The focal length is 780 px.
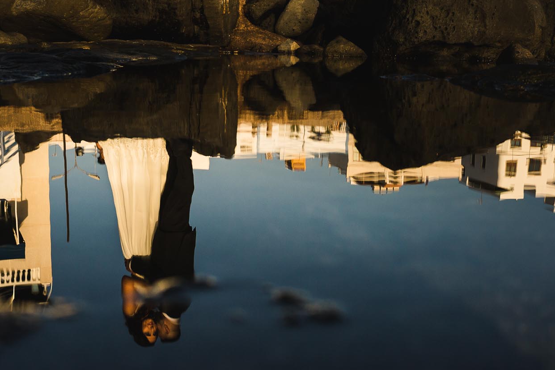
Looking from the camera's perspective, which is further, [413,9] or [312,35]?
[312,35]

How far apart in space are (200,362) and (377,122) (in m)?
4.49

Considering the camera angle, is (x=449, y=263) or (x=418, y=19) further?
(x=418, y=19)

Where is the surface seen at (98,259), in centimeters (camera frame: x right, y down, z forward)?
(-50, 21, 216)

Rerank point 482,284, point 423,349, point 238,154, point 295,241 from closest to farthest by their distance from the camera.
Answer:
point 423,349 < point 482,284 < point 295,241 < point 238,154

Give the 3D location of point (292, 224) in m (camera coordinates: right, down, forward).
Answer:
(0.05, 0.14, 2.70)

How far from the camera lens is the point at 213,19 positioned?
55.4 feet

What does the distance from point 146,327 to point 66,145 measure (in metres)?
2.92

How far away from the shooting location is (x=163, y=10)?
1666 cm

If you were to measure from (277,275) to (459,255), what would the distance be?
0.59 metres

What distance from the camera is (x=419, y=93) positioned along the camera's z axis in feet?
27.3

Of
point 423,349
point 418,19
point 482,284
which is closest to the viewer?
point 423,349

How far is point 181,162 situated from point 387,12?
13269 millimetres

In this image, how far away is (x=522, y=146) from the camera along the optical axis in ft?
15.9

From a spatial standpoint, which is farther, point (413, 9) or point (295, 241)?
point (413, 9)

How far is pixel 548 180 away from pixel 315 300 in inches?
84.6

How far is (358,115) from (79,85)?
3.48 meters

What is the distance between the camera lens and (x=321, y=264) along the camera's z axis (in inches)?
86.1

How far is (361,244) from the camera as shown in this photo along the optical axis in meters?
2.41

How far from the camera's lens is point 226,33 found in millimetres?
17554

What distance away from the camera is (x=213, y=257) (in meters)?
2.24

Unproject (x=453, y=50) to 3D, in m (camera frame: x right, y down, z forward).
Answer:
(3.67, -2.80, 16.43)

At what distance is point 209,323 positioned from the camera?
1.71 m
